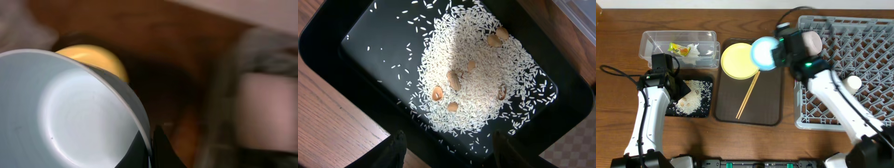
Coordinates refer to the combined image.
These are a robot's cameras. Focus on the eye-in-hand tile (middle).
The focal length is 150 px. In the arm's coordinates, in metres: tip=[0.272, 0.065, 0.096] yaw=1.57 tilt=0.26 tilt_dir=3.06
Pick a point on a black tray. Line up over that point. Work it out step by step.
Black tray: at (324, 49)
Going straight down, the gripper lands at: (445, 95)
Gap right in the image ≈ -0.138 m
Gap up in the image ≈ 0.057 m
Image right, in the arm's axes = (cos(yaw), sin(yaw)) = (cos(1.57), sin(1.57)) = (0.001, 1.000)
Image up, in the arm's axes = (-sin(yaw), cos(yaw)) = (-1.000, 0.001)
Move = gap right × image right + gap up × image up = -0.138 × (0.001, 1.000) + 0.057 × (-1.000, 0.001) = (-0.057, -0.138) m
New position = tip + move = (0.272, 0.065) + (-0.057, -0.138) = (0.215, -0.073) m
Length of the move = √((-0.057)² + (-0.138)²) = 0.149 m
Lined up before the move (within 0.02 m)? 0.149 ≥ 0.02, so no
